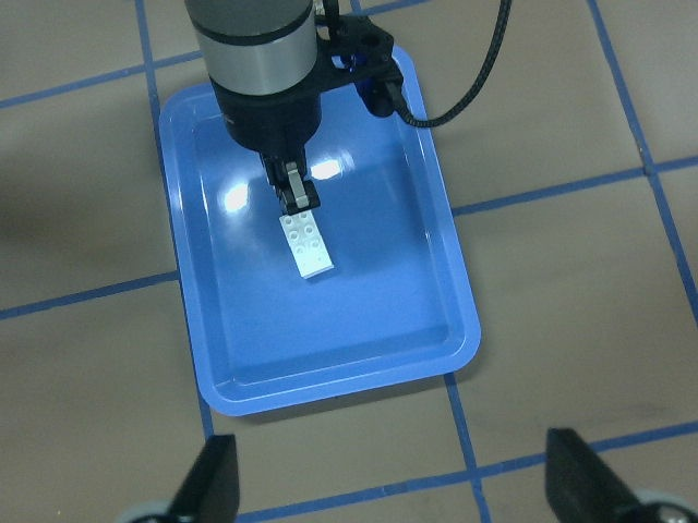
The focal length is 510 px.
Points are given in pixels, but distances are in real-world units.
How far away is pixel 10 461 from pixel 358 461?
351 millimetres

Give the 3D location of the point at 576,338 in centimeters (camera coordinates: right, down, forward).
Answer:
(21.2, 7.2, 47.7)

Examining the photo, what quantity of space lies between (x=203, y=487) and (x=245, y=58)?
0.839ft

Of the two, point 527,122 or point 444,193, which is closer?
point 444,193

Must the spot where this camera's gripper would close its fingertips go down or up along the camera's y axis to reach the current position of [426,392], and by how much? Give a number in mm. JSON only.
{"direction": "down", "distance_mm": 67}

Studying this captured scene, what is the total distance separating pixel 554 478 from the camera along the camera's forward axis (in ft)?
0.459

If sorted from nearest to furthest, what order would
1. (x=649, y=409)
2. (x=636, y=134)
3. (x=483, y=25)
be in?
(x=649, y=409) → (x=636, y=134) → (x=483, y=25)

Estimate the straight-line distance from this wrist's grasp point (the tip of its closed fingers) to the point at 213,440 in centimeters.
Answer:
5.4

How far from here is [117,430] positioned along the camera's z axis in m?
0.503

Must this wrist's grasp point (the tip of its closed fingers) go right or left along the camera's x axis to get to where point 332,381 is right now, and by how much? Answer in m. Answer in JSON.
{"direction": "left", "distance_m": 0.029}

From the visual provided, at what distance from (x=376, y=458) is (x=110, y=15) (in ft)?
1.850

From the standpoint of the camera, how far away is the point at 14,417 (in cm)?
51.3

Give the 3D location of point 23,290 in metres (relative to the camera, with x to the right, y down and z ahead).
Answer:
(-0.347, 0.031, 0.535)

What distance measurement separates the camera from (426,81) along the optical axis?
531mm

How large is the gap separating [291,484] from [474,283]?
25.9 centimetres

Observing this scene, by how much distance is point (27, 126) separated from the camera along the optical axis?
1.854 ft

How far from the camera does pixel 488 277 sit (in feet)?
1.620

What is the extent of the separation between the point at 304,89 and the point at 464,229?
0.772 ft

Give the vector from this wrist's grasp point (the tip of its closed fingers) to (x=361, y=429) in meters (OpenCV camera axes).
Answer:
(-0.002, 0.102, 0.321)

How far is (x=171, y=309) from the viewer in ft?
1.696

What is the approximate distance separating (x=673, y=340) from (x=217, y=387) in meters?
0.426

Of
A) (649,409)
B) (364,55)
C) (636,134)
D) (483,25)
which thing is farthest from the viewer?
(483,25)

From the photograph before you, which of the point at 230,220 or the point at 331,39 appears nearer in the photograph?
the point at 331,39

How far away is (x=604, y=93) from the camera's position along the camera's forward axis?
51.2 centimetres

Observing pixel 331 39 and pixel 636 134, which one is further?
pixel 636 134

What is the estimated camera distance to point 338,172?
52.3 cm

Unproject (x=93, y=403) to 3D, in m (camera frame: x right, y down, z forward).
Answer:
(-0.259, 0.143, 0.509)
